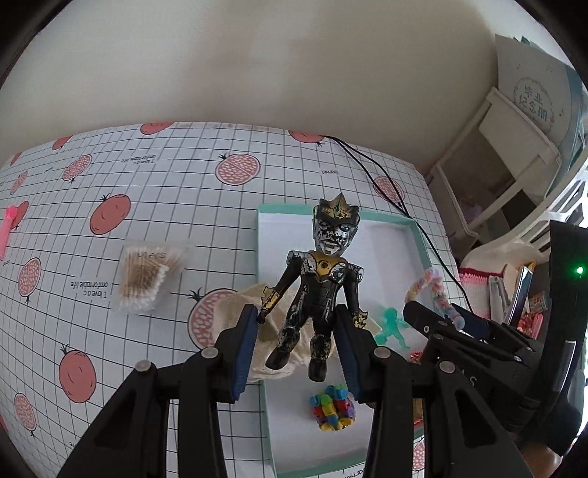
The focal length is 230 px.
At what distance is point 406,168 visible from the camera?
1.376 feet

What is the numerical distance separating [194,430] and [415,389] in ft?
0.237

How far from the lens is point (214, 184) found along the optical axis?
289 mm

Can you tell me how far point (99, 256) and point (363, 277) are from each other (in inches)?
13.31

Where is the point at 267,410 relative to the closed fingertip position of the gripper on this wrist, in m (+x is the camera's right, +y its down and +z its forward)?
(-0.022, 0.101, 0.030)

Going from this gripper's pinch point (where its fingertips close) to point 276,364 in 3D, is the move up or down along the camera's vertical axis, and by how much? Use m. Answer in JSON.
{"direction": "down", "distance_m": 0.029}

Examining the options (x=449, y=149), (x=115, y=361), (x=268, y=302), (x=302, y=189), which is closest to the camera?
(x=268, y=302)

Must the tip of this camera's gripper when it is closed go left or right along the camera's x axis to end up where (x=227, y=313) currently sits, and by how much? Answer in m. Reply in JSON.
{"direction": "left", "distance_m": 0.053}

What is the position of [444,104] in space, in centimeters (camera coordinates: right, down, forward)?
(33.1, -32.4, 32.8)

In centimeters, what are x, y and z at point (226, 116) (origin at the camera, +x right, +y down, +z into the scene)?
(-13.9, -28.6, 39.3)

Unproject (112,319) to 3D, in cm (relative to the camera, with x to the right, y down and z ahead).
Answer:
(-19.8, 7.2, 18.2)

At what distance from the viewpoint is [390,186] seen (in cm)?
37.4

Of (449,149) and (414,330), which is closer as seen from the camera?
(414,330)

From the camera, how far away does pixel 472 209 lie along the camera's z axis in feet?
1.421

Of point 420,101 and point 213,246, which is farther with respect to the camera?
point 420,101

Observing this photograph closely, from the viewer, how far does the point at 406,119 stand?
0.390m

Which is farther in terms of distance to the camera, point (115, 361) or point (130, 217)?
point (130, 217)

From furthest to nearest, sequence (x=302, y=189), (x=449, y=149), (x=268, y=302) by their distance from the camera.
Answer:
(x=449, y=149)
(x=302, y=189)
(x=268, y=302)

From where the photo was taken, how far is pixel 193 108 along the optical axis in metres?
0.364

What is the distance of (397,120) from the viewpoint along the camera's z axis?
0.397 meters

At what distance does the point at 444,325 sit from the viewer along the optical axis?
12.1 centimetres

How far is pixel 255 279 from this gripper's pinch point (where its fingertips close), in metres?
0.120

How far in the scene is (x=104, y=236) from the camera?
21.8 centimetres

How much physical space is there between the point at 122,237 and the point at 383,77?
51.1cm

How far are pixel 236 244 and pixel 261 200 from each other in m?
0.074

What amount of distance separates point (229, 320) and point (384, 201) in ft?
1.005

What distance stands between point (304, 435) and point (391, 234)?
29.0cm
